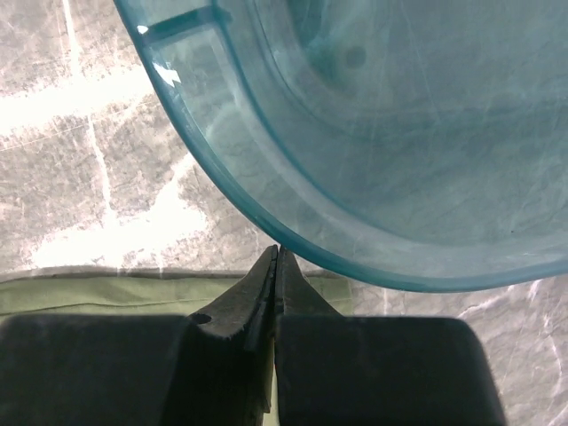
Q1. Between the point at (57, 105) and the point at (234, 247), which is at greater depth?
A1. The point at (234, 247)

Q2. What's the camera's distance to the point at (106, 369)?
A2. Approximately 3.1 cm

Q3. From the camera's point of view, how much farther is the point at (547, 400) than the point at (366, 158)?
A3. Approximately 9.3 cm

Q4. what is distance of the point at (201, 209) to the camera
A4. Approximately 16.4 cm

